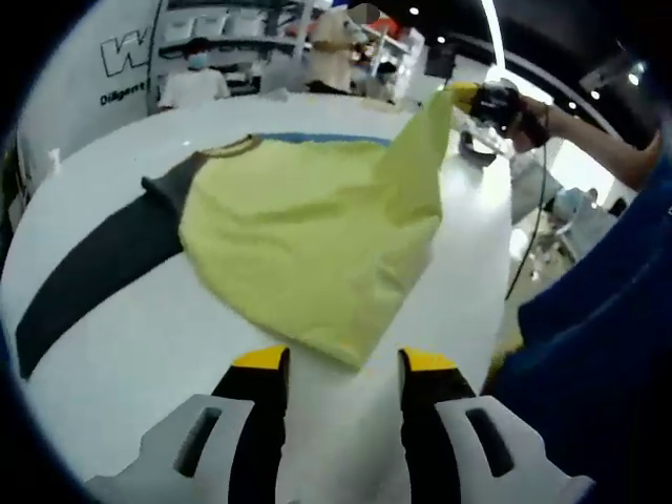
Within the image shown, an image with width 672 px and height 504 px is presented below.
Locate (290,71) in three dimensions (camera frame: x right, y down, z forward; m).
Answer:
(-0.579, -2.056, 1.884)

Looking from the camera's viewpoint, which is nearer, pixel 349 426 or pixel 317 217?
pixel 349 426

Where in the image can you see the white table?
(127, 357)

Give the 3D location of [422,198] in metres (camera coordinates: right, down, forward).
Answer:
(0.095, -0.063, 0.246)

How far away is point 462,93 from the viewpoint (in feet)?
0.766

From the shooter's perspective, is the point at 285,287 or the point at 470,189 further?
the point at 470,189

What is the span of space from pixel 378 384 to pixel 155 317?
17.0cm

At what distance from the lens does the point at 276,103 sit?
2.348 feet

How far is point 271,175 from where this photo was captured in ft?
0.918

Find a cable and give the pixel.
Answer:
(537, 227)

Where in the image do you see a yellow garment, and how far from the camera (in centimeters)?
[306, 237], 20.8 centimeters

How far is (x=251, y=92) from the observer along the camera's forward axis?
1629mm

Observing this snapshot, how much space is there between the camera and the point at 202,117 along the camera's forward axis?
49.5cm

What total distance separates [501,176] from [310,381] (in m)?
0.964

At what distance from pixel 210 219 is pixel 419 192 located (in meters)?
0.233

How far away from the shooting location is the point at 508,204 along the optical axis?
1.539ft

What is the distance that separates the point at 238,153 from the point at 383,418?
0.389 meters

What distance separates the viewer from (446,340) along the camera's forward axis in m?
0.162

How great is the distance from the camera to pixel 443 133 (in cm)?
23.3

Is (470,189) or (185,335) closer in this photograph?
(185,335)
